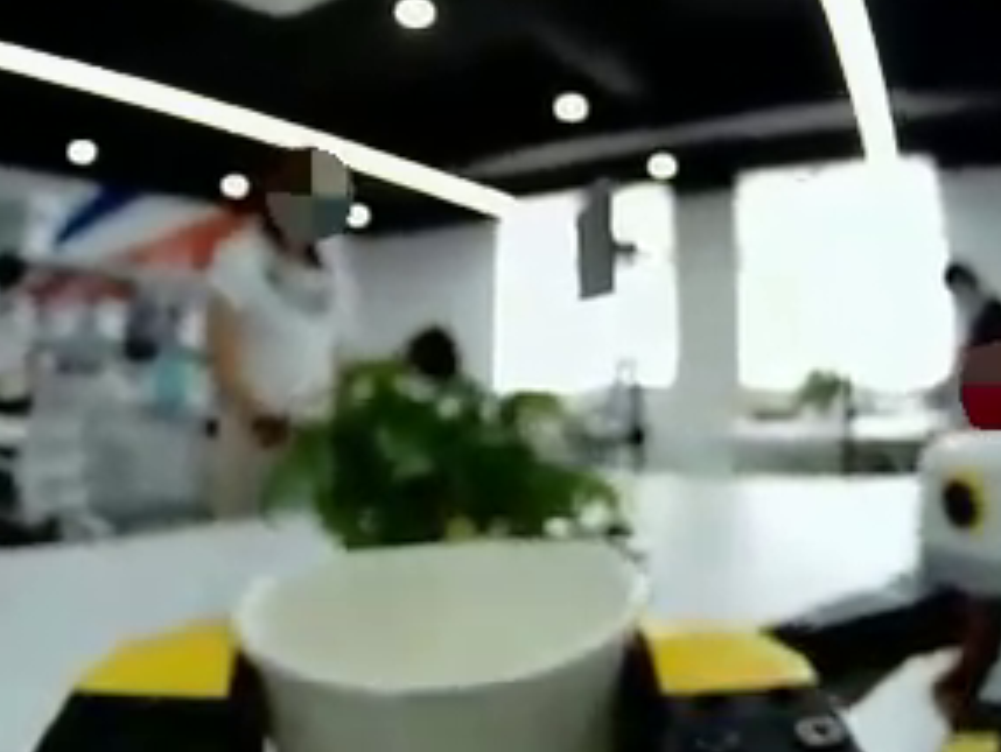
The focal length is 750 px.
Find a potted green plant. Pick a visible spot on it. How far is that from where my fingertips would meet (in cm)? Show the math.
Where the fingertips would meet: pixel (409, 599), depth ≈ 12.4 cm
Potted green plant: pixel (411, 463), depth ≈ 73.8 cm
Ahead = object depth − fingertip depth = 73.8 − 12.4 = 61.4 cm
Right of the fingertips ≈ -1.0 cm
Down from the fingertips ≈ 10.1 cm
Total distance = √(ahead² + right² + down²) = √(61.4² + (-1.0)² + 10.1²) = 62.2 cm
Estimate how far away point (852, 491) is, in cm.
151.1
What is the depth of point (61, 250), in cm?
512.2
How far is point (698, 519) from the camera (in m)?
1.355
